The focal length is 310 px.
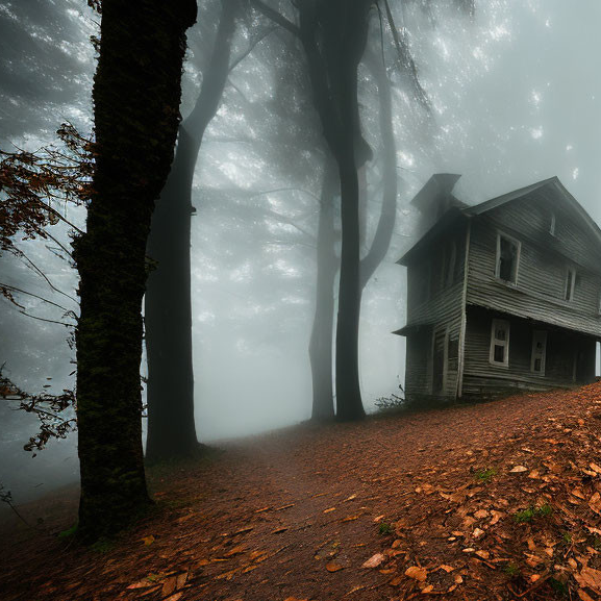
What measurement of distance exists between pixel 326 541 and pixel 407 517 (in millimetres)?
667

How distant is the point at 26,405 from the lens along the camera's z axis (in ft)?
10.3

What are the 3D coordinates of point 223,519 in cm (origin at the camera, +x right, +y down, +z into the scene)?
(-80, 235, 318)

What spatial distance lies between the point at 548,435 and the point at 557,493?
138cm

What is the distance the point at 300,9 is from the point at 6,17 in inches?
439

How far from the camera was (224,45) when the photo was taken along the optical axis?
468 inches

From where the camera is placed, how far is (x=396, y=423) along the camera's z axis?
898 cm

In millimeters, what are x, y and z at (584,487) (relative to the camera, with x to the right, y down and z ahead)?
(2269, 1505, 2280)

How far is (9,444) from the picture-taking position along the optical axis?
2511 centimetres

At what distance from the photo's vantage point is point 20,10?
43.6ft

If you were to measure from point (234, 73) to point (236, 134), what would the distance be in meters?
2.32

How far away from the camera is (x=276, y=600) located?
66.0 inches

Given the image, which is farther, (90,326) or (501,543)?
(90,326)

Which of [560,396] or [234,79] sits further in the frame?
[234,79]

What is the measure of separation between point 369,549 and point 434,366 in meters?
12.1

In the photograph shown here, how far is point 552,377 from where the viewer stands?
13.1 metres

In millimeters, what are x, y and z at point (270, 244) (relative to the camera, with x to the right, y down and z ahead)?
(-1828, -3424, 20880)

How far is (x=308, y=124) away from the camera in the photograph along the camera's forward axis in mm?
14798

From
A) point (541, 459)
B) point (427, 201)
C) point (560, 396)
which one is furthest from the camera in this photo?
point (427, 201)

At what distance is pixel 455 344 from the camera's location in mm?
11707

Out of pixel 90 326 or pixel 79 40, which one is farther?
pixel 79 40

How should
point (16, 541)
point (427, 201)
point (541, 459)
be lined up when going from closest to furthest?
point (541, 459), point (16, 541), point (427, 201)

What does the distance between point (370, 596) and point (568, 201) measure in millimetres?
18631
